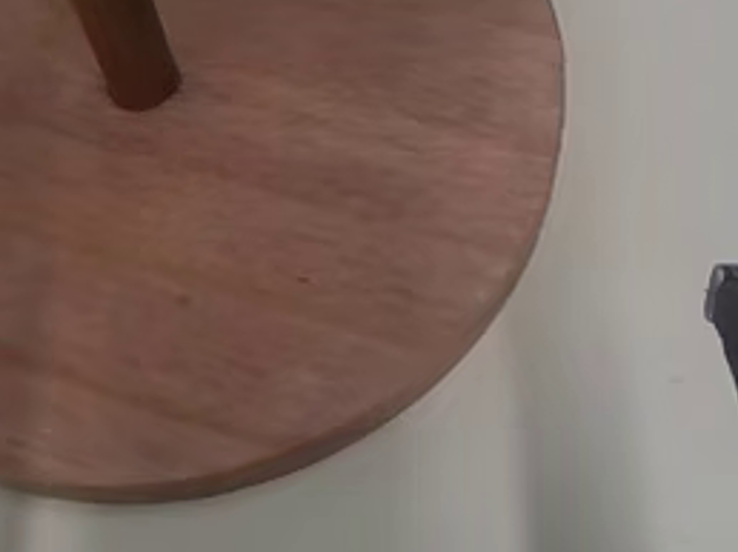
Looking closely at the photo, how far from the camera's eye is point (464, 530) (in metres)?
0.167

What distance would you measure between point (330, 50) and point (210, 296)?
49 millimetres

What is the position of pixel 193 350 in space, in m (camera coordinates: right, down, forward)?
(-0.027, 0.011, 0.170)

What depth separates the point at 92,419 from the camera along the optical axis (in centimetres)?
16.7

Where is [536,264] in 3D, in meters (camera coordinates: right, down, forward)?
(0.026, -0.002, 0.184)

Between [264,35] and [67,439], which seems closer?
[67,439]

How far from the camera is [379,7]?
0.639 feet

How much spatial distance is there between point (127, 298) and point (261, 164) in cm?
3.1

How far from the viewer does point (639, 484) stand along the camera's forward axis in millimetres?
168

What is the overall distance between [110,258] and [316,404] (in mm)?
41

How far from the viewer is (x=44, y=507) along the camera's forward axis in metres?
0.172

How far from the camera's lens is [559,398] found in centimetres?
17.4

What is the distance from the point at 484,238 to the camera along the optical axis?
0.174 meters

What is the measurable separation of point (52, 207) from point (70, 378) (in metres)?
0.031

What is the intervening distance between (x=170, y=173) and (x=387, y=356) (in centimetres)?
4.8

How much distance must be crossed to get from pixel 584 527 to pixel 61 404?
3.07 inches

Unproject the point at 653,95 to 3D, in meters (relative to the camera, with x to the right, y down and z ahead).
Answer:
(0.047, -0.031, 0.195)

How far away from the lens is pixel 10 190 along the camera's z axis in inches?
7.25

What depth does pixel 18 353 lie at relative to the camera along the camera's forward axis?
0.564 ft
